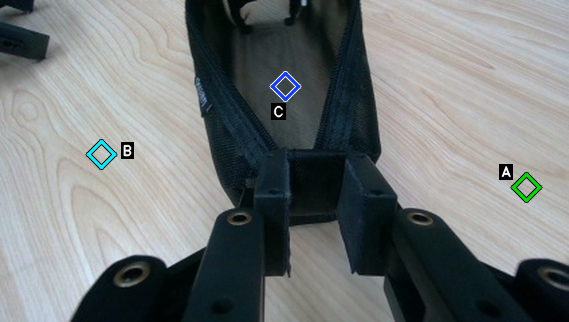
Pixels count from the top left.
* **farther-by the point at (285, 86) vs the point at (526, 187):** 52 mm
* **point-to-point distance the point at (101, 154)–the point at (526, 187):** 270 mm
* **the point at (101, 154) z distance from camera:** 200 mm
